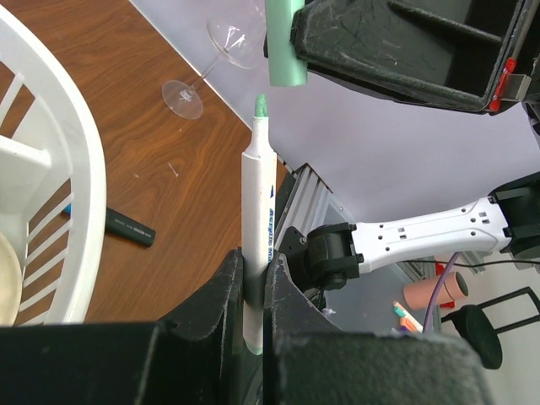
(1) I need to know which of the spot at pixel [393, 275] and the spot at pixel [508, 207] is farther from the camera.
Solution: the spot at pixel [393, 275]
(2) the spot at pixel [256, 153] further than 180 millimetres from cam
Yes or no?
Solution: no
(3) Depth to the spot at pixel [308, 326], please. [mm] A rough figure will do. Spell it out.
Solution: seventy-two millimetres
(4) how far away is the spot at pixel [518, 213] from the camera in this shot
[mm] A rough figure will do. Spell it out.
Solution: four hundred thirteen millimetres
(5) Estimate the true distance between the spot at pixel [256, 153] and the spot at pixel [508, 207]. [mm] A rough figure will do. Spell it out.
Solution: four hundred thirty-six millimetres
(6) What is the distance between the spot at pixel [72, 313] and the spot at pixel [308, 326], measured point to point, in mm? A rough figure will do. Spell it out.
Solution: one hundred seventy-nine millimetres
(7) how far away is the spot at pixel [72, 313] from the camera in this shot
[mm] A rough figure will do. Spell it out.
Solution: one hundred ninety-three millimetres
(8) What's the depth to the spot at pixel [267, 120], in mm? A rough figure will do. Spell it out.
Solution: one hundred twelve millimetres
